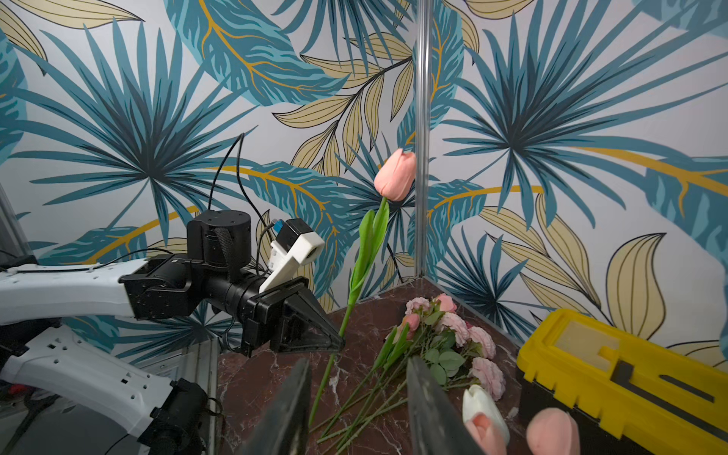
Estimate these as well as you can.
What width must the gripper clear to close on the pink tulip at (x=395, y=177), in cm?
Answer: 3 centimeters
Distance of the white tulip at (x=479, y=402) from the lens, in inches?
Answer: 9 inches
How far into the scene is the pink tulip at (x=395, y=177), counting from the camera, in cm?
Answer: 23 centimeters
